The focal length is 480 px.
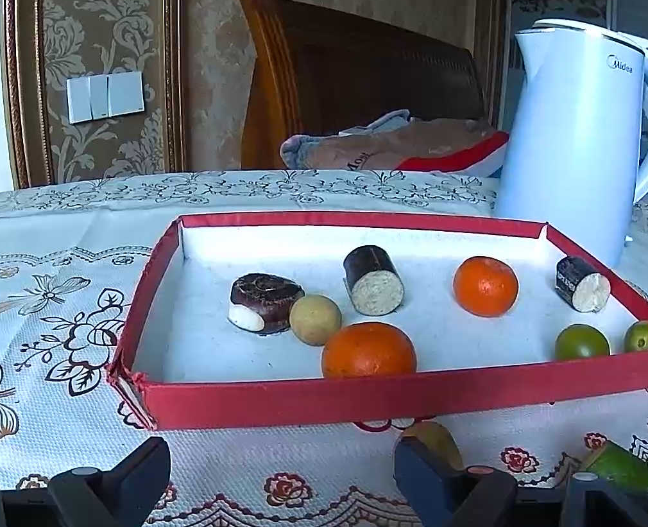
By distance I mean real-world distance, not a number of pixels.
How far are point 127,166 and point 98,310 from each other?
0.759m

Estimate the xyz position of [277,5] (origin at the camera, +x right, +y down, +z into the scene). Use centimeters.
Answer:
(-11.0, -70.9, 117.3)

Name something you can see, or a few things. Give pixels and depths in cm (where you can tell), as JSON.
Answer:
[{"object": "small yellow fruit", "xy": [315, 319], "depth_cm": 25.1}, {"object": "red tray", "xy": [391, 398], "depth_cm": 20.2}, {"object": "brown kiwi", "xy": [436, 441]}, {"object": "wooden chair", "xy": [353, 90], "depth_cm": 145.0}, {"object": "white electric kettle", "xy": [580, 138], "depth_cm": 39.3}]

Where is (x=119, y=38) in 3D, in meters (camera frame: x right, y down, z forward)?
(-0.398, -0.471, 0.839)

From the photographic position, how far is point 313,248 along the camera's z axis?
36.7 centimetres

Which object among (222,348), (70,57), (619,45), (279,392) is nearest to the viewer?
(279,392)

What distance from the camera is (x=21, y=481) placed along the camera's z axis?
0.508 ft

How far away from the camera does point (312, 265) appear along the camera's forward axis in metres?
0.353

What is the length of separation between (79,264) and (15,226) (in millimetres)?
150

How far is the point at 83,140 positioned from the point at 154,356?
784 millimetres

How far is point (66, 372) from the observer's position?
223 mm

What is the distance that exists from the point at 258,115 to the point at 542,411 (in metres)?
1.124

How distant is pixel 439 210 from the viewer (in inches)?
20.33

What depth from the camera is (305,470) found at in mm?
183

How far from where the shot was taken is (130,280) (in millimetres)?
325

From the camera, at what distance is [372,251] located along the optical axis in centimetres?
30.7

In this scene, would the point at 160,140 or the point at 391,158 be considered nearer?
the point at 160,140

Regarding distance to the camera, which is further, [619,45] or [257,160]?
[257,160]
